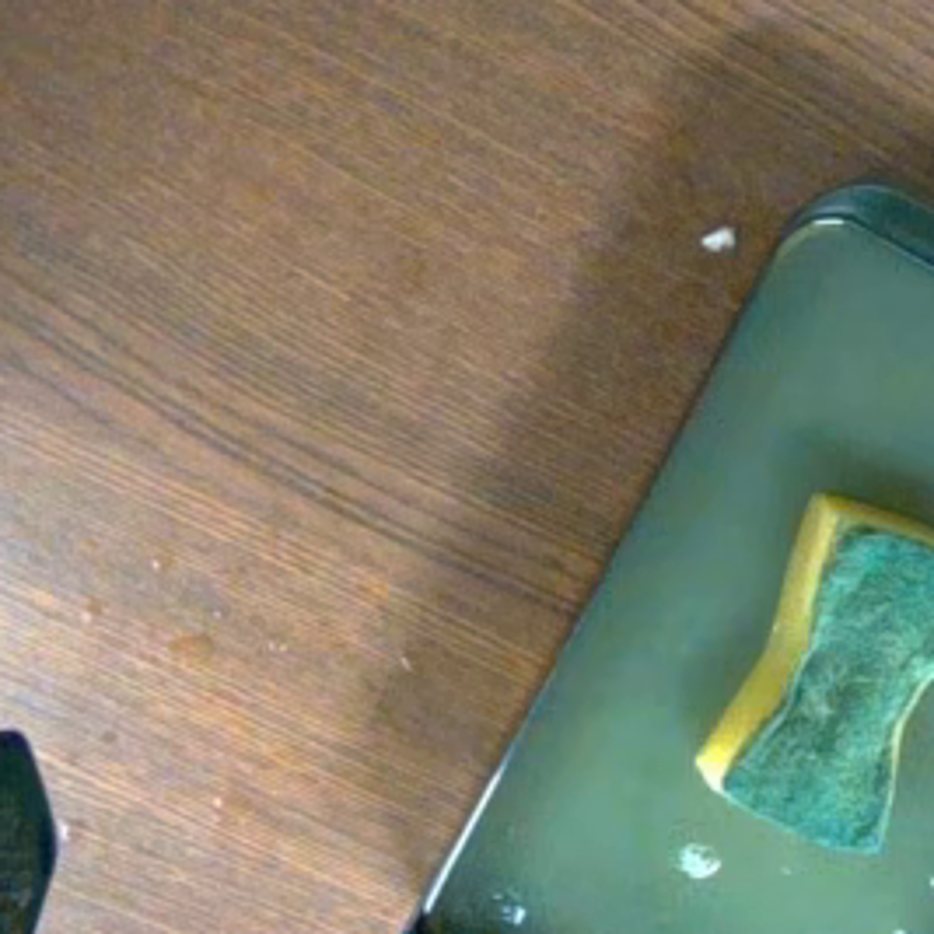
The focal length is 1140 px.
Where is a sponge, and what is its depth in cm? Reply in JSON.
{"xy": [886, 606], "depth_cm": 32.4}
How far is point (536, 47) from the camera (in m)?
0.329
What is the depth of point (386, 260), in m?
0.332
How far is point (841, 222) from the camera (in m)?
0.338
